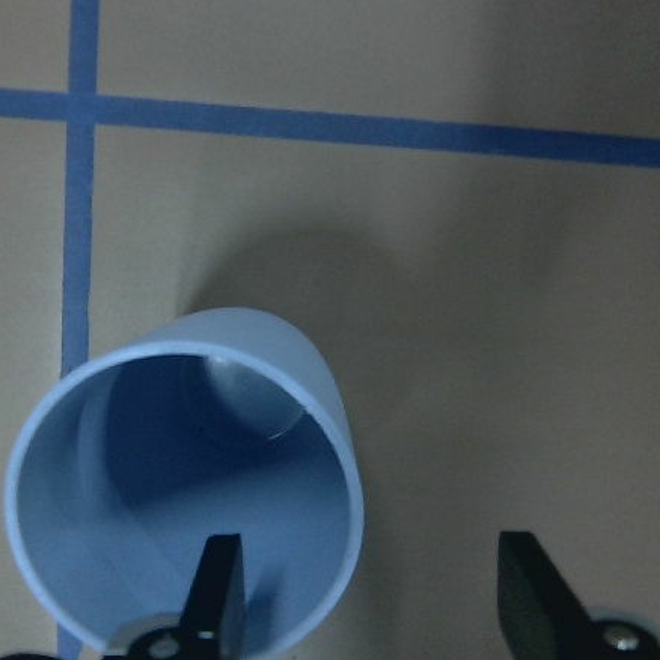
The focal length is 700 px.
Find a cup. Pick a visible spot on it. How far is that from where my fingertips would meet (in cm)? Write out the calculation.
Where the fingertips would meet: pixel (368, 569), depth ≈ 16.0 cm
Cup: pixel (201, 430), depth ≈ 24.5 cm
Forward = object depth − fingertip depth = 24.5 − 16.0 = 8.5 cm
Right of the fingertips ≈ -5.2 cm
Down from the fingertips ≈ -1.8 cm
Straight-line distance = √(forward² + right² + down²) = √(8.5² + (-5.2)² + (-1.8)²) = 10.1 cm
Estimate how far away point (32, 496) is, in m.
0.16
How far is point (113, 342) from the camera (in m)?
0.25
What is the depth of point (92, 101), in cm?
23.9
